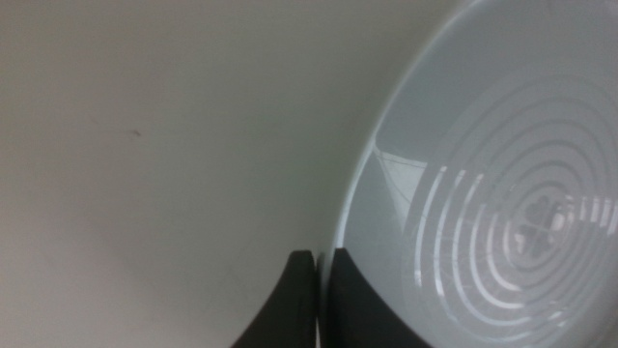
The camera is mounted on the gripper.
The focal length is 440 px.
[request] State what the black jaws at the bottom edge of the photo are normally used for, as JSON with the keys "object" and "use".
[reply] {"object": "black gripper jaws", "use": "grasping and holding objects"}
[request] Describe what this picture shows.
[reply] A black gripper at the bottom edge meets the rim of a pale, shiny, round dish-like object with ringed ridges, against a plain greyish-beige surface.
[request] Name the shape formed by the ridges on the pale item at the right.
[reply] Concentric rings
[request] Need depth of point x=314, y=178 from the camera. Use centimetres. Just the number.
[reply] 16.0
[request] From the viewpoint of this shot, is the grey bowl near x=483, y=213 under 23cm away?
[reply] Yep.
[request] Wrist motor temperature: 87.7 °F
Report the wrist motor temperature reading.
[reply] 87.7 °F
